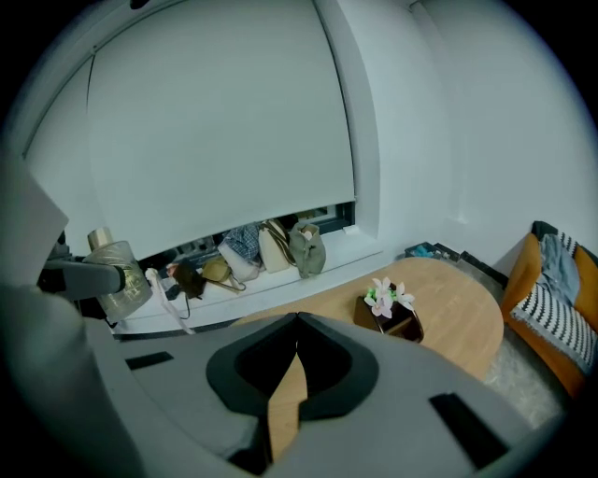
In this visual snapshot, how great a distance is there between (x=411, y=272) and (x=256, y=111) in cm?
104.9

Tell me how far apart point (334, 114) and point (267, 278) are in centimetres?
102.9

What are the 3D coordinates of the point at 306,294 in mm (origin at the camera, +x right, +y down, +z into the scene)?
(42, 356, 893)

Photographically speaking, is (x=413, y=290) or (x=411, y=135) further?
(x=411, y=135)

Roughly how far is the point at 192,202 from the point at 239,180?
0.297 m

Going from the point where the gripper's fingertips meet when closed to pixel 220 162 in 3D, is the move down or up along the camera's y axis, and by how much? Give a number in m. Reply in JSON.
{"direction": "up", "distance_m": 0.457}

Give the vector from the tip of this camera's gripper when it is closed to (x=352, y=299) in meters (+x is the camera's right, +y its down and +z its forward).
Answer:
(0.186, 0.145, 0.333)

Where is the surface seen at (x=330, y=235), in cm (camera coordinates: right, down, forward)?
(23.0, -3.6, 103.9)

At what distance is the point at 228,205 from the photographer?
0.723 metres

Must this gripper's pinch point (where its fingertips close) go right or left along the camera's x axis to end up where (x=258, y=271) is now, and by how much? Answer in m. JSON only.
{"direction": "left", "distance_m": 0.216}

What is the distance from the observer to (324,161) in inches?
29.93

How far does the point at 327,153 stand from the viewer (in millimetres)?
743

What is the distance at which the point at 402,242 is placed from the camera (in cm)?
92.5

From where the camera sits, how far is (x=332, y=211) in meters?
1.304

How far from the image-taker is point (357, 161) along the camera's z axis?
30.59 inches

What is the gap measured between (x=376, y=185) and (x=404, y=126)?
41.2 cm

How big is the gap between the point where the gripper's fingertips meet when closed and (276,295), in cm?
79.1

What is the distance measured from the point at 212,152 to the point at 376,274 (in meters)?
0.959

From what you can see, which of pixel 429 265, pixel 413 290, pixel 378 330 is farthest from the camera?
pixel 429 265

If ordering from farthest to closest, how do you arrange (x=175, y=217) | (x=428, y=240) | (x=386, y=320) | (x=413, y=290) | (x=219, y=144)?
1. (x=428, y=240)
2. (x=175, y=217)
3. (x=219, y=144)
4. (x=413, y=290)
5. (x=386, y=320)

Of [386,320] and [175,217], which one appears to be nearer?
[386,320]

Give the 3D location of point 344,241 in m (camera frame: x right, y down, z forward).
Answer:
(0.308, 0.005, 0.945)

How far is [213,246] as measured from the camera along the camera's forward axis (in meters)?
1.103

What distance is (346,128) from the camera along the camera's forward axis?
0.701 meters

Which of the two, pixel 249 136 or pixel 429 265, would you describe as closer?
pixel 429 265

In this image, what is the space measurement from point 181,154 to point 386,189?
1135mm

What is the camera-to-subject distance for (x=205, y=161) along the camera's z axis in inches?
23.40
